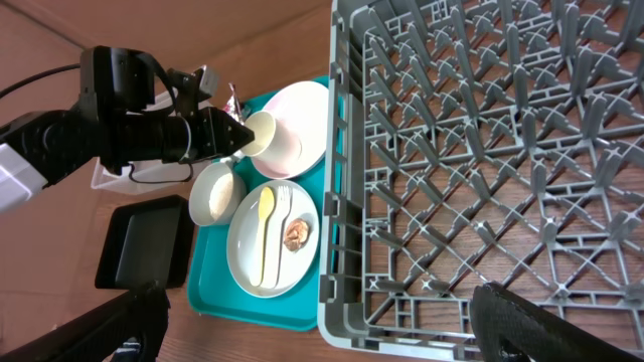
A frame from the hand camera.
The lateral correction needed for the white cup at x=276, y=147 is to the left.
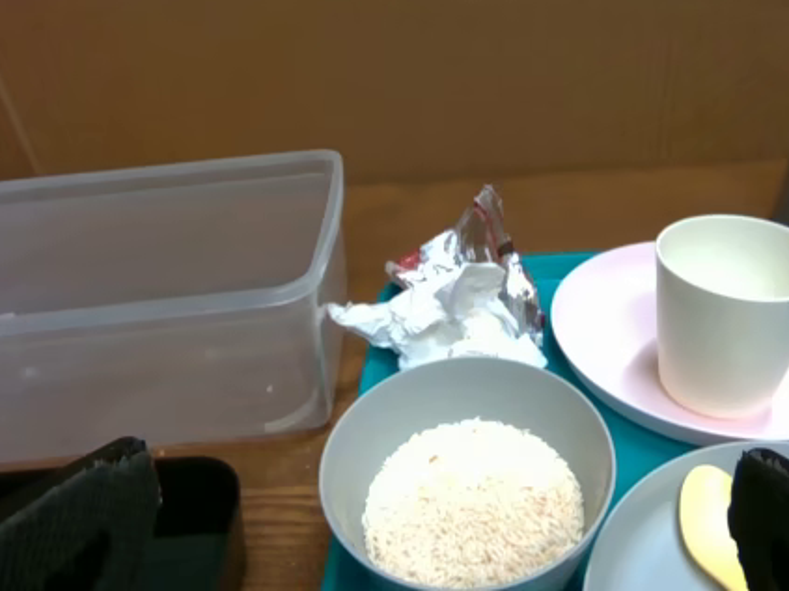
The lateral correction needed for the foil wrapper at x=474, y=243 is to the right.
